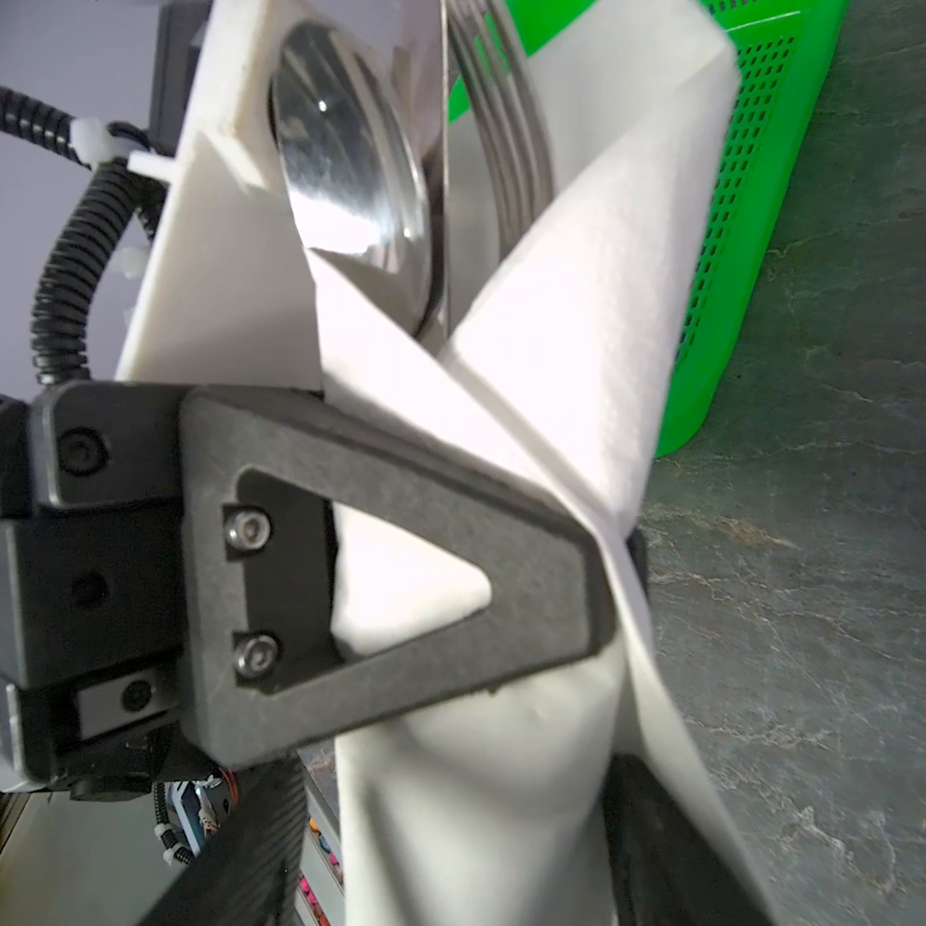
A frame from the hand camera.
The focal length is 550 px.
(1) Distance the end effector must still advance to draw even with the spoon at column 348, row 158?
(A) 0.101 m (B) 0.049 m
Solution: (B)
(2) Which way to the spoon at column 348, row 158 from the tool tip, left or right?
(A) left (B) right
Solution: (A)
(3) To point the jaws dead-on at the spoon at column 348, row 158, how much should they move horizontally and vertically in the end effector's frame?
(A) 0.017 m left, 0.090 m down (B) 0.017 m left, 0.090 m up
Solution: (B)
